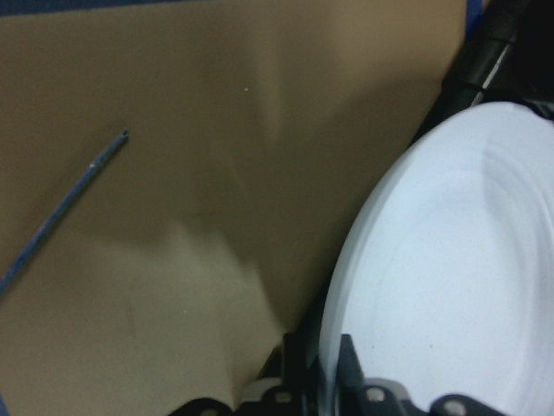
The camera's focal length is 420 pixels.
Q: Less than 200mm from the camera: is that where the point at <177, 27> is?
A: yes
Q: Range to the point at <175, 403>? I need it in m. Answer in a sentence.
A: Seen from the camera, the point at <175, 403> lies at a depth of 0.20m.
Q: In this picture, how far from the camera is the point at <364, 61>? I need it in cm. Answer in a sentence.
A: Measured from the camera, the point at <364, 61> is 19cm away.
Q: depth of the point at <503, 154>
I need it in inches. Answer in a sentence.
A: In camera coordinates, the point at <503, 154> has a depth of 7in.
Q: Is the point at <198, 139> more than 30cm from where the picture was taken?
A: no
